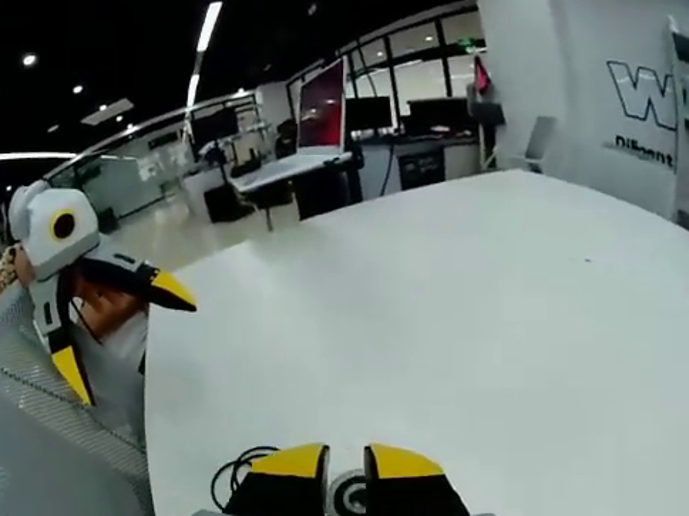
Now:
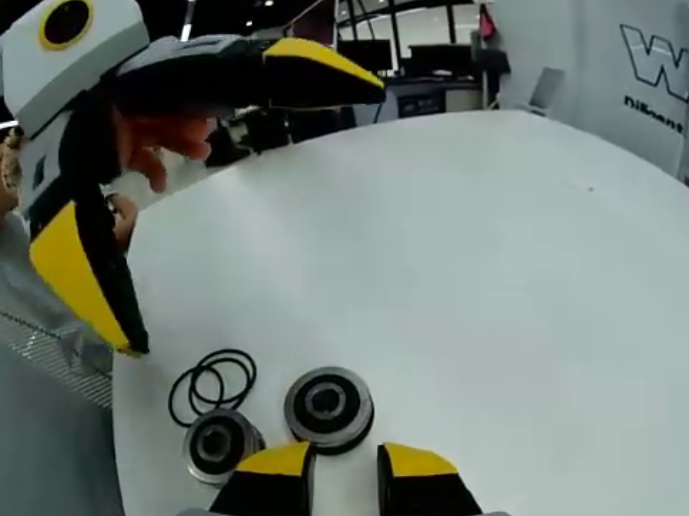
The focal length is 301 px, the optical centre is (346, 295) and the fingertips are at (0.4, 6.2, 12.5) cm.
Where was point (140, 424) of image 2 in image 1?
[174, 488]
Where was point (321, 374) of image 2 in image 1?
[355, 475]
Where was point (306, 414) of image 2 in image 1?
[344, 508]
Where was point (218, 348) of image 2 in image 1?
[251, 444]
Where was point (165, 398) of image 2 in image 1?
[207, 485]
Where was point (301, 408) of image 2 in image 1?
[340, 504]
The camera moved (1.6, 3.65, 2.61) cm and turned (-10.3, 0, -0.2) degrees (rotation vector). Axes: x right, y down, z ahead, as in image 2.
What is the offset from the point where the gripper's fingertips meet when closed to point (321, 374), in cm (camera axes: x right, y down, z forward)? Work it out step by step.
In image 1: (355, 475)
Lens distortion: too large to triangulate
Depth ≈ 14.6 cm
Right of the camera = (x - centre x) · depth / focal length = (321 - 346) · 14.6 / 301 = -1.2 cm
Down from the camera = (y - centre y) · depth / focal length = (374 - 295) · 14.6 / 301 = 3.8 cm
Offset = (right, down, depth) - fingertips = (-1.2, 3.8, 14.6) - (0.4, 6.2, 12.5) = (-1.6, -2.4, 2.1) cm
If I closed now, would that point be between the fingertips? no
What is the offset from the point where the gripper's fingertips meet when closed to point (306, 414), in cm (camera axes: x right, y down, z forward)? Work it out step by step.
In image 1: (344, 508)
Lens distortion: large, but it mostly cancels out here
With the camera's turn undone = (344, 508) rotated by (10.3, 0, 0.2) degrees = (344, 435)
Disparity in x = 344 - 306 = 38 px
Pixels from centre = 344 - 346 = -2 px
Depth = (focal length · move right - pixels from centre · move ahead) / disparity = (301 · 1.6 - (-2) · 2.61) / 38 = (481.6 - (-5.22)) / 38 = 486.82 / 38 = 12.8 cm
Right of the camera ≈ -1.8 cm
Down from the camera ≈ 5.4 cm
Offset = (right, down, depth) - fingertips = (-1.8, 5.4, 12.8) - (0.4, 6.2, 12.5) = (-2.2, -0.8, 0.3) cm
If I closed now, would that point be between the fingertips? maybe
